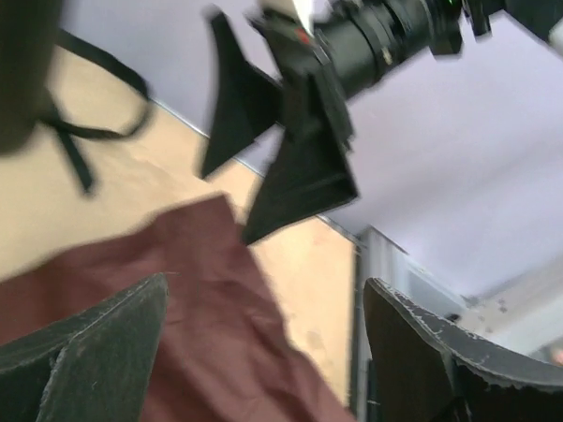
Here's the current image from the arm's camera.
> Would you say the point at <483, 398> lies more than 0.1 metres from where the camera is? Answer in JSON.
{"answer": false}
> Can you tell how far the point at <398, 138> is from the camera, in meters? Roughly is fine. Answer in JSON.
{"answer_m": 0.63}
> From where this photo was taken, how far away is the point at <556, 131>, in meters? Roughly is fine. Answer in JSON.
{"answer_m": 0.57}
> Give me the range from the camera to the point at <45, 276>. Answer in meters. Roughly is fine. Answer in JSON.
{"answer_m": 0.34}
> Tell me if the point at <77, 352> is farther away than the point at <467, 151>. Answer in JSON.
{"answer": false}
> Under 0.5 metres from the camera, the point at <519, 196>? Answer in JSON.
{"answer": false}
